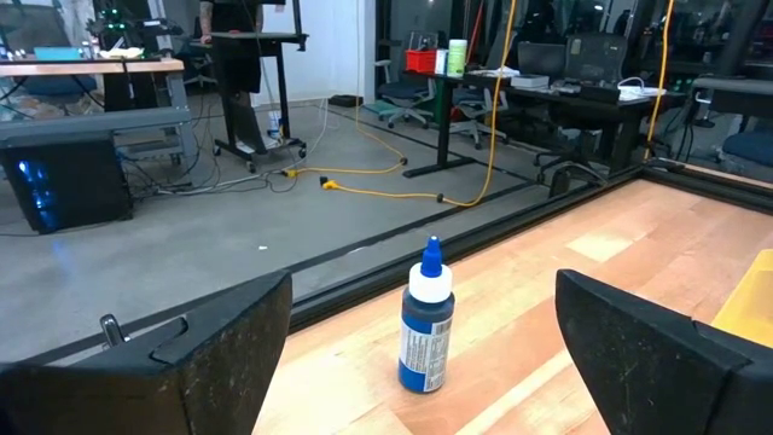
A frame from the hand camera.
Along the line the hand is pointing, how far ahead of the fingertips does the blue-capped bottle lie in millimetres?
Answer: 117
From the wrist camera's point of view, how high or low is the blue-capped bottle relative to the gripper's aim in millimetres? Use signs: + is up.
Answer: -72
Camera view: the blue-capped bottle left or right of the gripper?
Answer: right
